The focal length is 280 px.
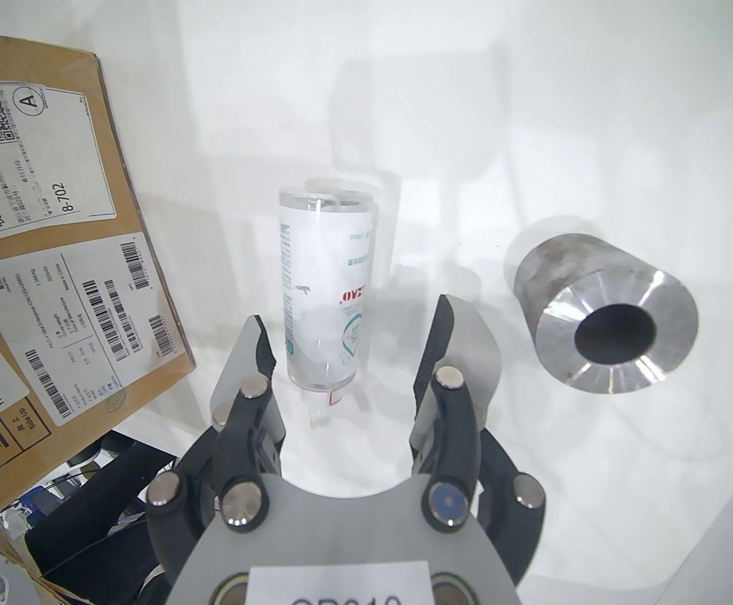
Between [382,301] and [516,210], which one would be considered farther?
[382,301]

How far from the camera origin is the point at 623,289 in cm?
6.6

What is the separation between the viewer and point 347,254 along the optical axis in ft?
0.372

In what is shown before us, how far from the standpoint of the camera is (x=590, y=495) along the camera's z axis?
5.99 inches

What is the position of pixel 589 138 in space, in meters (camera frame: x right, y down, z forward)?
(0.083, -0.058, 0.092)

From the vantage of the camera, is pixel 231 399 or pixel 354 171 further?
pixel 354 171

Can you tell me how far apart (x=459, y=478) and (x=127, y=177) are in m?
0.252

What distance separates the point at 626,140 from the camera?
0.088 m

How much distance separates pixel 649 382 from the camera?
0.072 m

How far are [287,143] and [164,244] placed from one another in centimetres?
12.8

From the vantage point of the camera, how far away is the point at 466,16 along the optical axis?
0.297 ft

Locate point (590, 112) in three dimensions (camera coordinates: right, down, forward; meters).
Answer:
(0.081, -0.066, 0.089)

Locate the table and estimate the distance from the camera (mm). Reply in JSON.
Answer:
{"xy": [571, 115], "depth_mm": 92}

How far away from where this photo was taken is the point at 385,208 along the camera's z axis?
13.0cm

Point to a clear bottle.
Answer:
(323, 298)

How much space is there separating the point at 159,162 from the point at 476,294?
205 mm

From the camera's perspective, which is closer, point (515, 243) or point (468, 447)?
point (468, 447)

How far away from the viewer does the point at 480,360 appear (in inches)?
3.15

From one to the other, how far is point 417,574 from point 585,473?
16.0 cm
